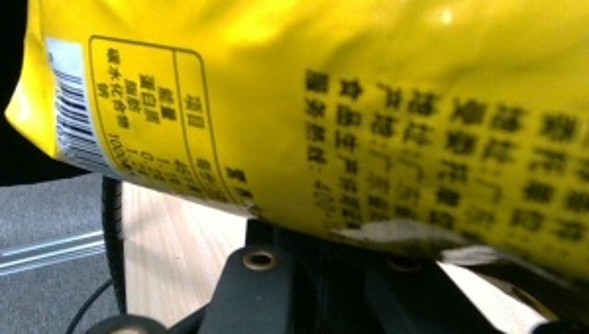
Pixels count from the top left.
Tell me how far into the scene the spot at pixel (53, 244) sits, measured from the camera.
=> ~110.4 cm
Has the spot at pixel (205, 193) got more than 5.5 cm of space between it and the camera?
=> yes
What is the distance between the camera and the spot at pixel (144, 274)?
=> ~23.2 cm
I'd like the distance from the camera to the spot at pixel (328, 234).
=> ~7.6 cm
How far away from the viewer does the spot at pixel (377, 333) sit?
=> ~7.7 cm
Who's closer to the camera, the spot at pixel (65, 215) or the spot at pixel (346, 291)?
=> the spot at pixel (346, 291)
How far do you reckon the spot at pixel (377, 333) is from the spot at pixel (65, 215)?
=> ~131.3 cm
